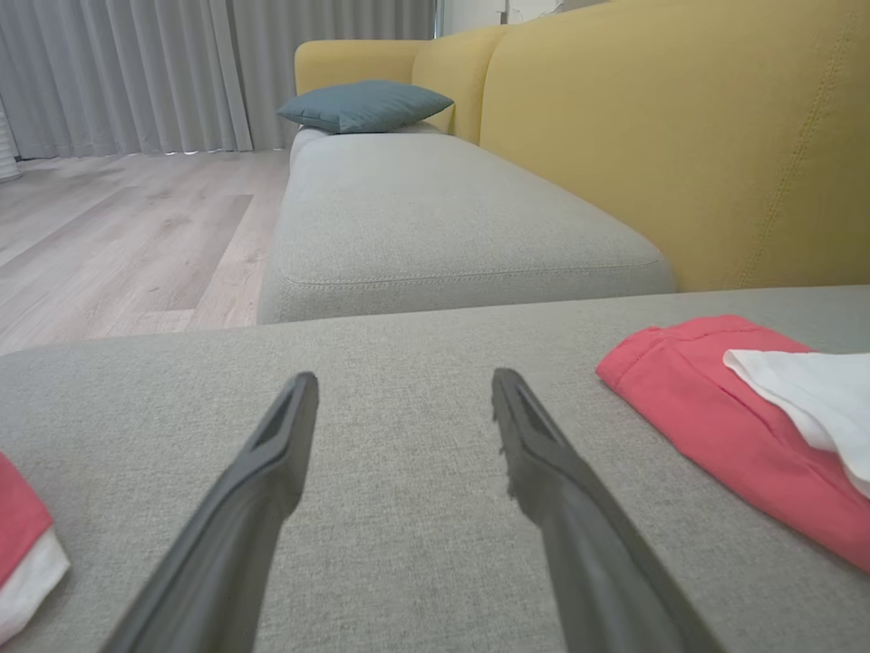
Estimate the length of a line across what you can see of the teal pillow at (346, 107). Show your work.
Physical span ~ 65.7 cm
Opposite edges: (278, 111), (452, 102)
Apparent span = sqrt((452 - 278)**2 + (111 - 102)**2) = 174 px
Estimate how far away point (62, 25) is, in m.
2.769
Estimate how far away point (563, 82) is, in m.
0.930
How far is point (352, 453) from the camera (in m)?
0.226
